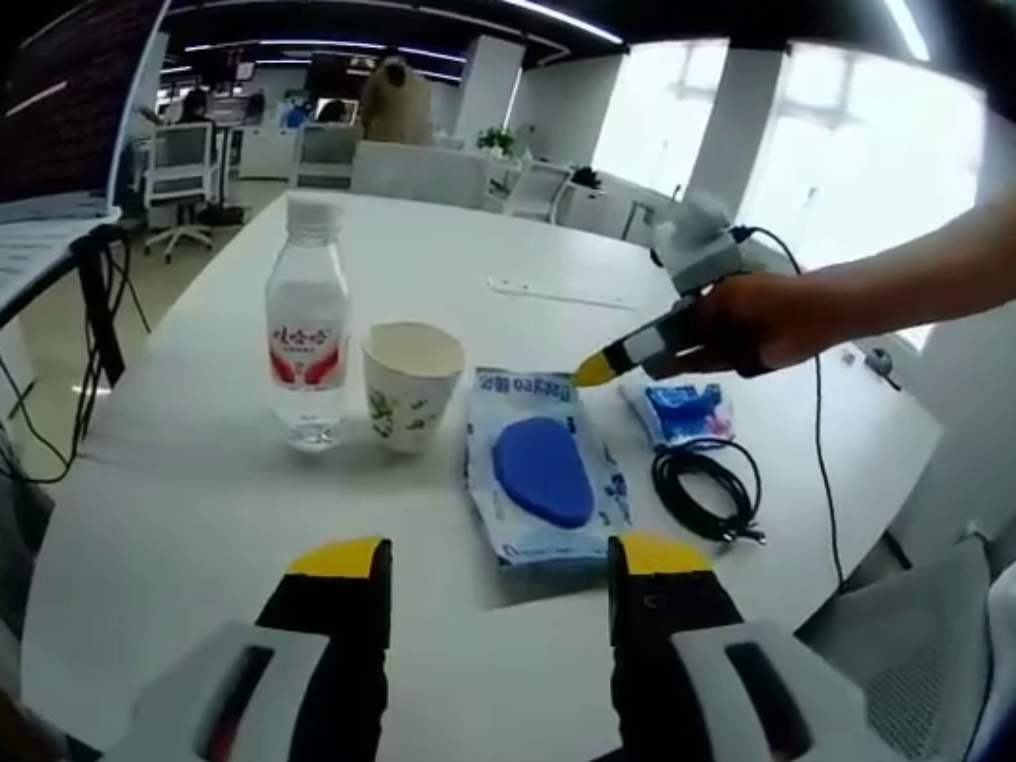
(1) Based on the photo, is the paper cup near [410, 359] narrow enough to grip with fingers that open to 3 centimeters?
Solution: Nope
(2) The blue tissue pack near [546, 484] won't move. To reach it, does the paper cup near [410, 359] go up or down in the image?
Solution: Down
